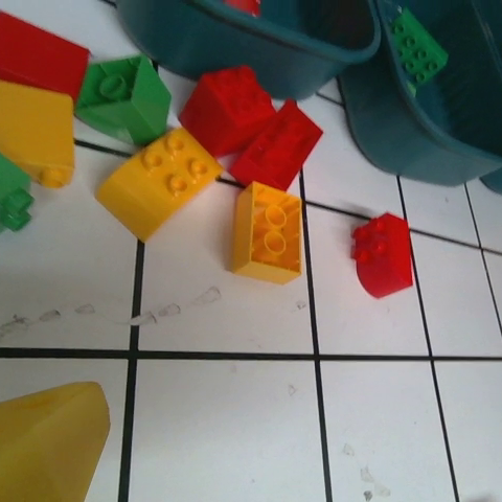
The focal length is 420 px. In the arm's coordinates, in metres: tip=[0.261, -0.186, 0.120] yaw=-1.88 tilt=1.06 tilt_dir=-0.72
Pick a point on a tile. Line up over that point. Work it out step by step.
Tile: at (226, 429)
Spot straight below the gripper: (155, 429)
Gap right in the picture: about 0.033 m
Gap up in the picture: about 0.001 m
Picture right, in the arm's axes = (cos(yaw), sin(yaw)) = (cos(-1.88), sin(-1.88)) = (-0.304, -0.953)
Picture up, in the arm's axes = (-sin(yaw), cos(yaw)) = (0.953, -0.304)
Move = gap right * picture right + gap up * picture up = 0.033 * (-0.304, -0.953) + 0.001 * (0.953, -0.304) = (-0.009, -0.032) m
Goal = tip + move = (0.261, -0.186) + (-0.009, -0.032) = (0.252, -0.218) m
Length of the move = sqrt((-0.009)^2 + (-0.032)^2) = 0.033 m
Lined up already (within 0.02 m)? 0.033 >= 0.02, so no
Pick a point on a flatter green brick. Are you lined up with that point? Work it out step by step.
Flatter green brick: at (123, 98)
Spot straight below the gripper: (155, 429)
Gap right in the picture: about -0.046 m
Gap up in the picture: about 0.145 m
Picture right, in the arm's axes = (cos(yaw), sin(yaw)) = (cos(-1.88), sin(-1.88)) = (-0.304, -0.953)
Picture up, in the arm's axes = (-sin(yaw), cos(yaw)) = (0.953, -0.304)
Move = gap right * picture right + gap up * picture up = -0.046 * (-0.304, -0.953) + 0.145 * (0.953, -0.304) = (0.152, 0.000) m
Goal = tip + move = (0.261, -0.186) + (0.152, 0.000) = (0.413, -0.186) m
Length of the move = sqrt(0.152^2 + 0.000^2) = 0.152 m
Lined up (within 0.02 m)? 0.152 >= 0.02, so no
